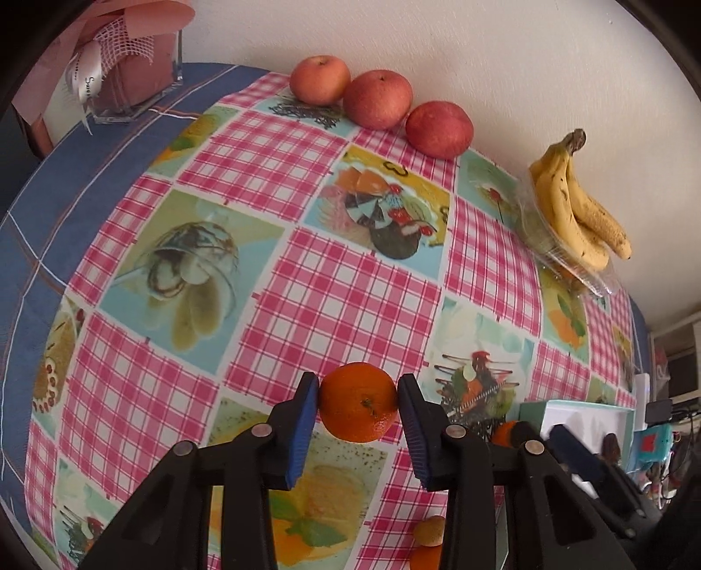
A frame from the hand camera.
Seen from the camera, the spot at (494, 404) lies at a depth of 19.2 cm.
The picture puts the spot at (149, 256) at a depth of 15.4 cm.
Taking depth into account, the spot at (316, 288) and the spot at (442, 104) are 24.4 cm apart.
